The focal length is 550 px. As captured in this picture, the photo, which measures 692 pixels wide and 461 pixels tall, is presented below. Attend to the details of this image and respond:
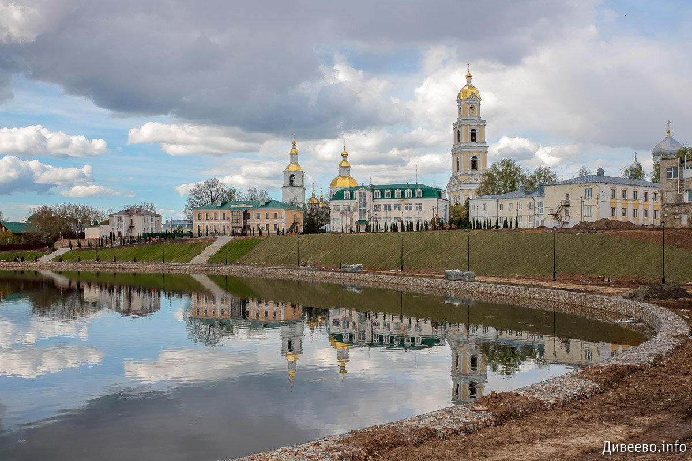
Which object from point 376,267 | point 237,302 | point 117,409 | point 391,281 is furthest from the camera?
point 376,267

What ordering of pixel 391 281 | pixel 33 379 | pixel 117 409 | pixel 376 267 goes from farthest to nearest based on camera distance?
1. pixel 376 267
2. pixel 391 281
3. pixel 33 379
4. pixel 117 409

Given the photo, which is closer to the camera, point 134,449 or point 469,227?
point 134,449

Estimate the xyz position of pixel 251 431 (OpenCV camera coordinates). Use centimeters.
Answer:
(-232, 493, 1344)

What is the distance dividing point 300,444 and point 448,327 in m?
19.3

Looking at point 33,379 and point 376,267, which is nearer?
point 33,379

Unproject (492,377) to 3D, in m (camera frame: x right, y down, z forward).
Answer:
(4.87, 4.89, 18.25)

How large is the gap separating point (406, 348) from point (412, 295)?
830 inches

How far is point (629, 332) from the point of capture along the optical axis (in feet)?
85.6

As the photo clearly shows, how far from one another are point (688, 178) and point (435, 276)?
27901 millimetres

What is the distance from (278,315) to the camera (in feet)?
113

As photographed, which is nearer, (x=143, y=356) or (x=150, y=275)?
(x=143, y=356)

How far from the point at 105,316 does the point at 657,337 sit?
30273mm

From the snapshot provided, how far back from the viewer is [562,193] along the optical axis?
7156cm

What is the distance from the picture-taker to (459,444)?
35.4 feet

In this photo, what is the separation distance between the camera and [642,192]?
71938 millimetres

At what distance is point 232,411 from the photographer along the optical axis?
14938 millimetres

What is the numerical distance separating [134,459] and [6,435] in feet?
12.5

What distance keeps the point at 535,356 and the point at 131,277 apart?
201 feet

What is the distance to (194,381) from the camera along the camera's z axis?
59.2 ft

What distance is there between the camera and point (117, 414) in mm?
14695

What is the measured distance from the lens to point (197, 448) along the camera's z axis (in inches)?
486

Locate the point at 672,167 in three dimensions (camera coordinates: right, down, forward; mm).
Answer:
(34163, -6603, 57469)
